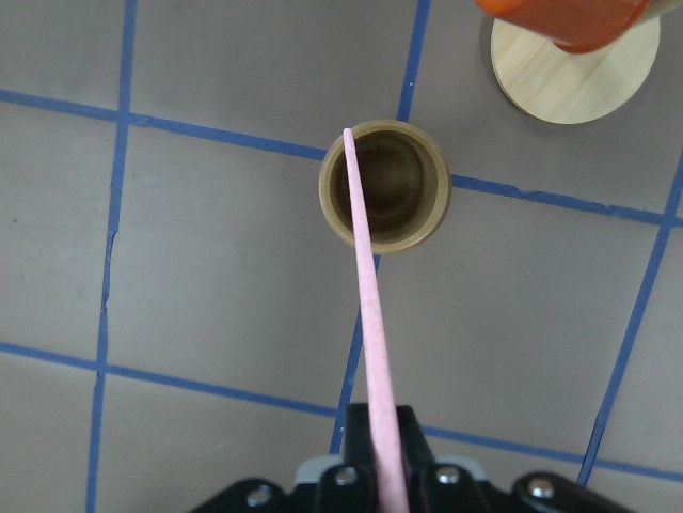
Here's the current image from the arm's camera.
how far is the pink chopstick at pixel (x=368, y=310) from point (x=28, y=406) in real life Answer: About 467 millimetres
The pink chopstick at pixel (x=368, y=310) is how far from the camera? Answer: About 187 millimetres
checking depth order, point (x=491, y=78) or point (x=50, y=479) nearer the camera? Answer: Point (x=491, y=78)
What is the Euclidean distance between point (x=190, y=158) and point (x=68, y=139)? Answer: About 110 millimetres
